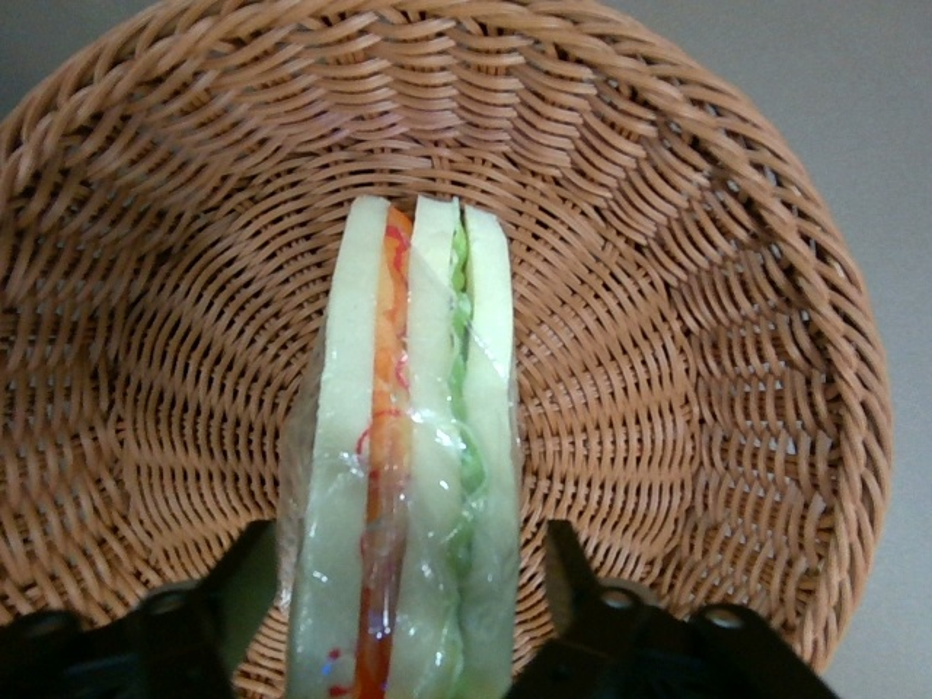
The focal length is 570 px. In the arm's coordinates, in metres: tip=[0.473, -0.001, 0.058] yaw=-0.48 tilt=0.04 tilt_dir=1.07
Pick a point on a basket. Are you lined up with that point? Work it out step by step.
Basket: pixel (704, 386)
Spot straight below the gripper: (428, 537)
Offset right in the picture ≈ 0.096 m
Offset up in the picture ≈ 0.036 m
Picture right, in the arm's axes = (cos(yaw), sin(yaw)) = (cos(-0.48), sin(-0.48)) = (0.887, -0.462)
Picture up, in the arm's axes = (-sin(yaw), cos(yaw)) = (0.462, 0.887)
Move = offset right × picture right + offset up × picture up = 0.096 × (0.887, -0.462) + 0.036 × (0.462, 0.887) = (0.102, -0.012) m
Goal = tip + move = (0.473, -0.001) + (0.102, -0.012) = (0.575, -0.013) m
Length of the move = √(0.102² + (-0.012)²) = 0.103 m
Lined up (within 0.02 m)? 0.103 ≥ 0.02, so no
